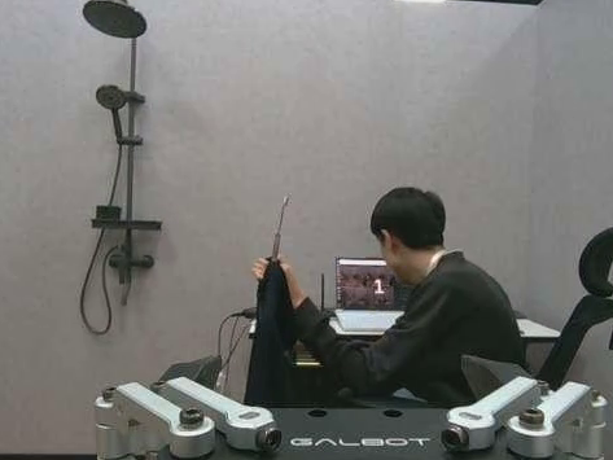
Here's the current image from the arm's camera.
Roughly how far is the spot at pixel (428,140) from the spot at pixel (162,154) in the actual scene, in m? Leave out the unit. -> 1.21
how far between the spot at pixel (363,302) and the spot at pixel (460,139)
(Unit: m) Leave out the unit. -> 0.90
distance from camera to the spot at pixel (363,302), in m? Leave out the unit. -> 2.10
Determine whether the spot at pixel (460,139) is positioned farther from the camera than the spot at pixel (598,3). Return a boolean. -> true
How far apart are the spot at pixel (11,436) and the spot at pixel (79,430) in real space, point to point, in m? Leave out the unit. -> 0.31
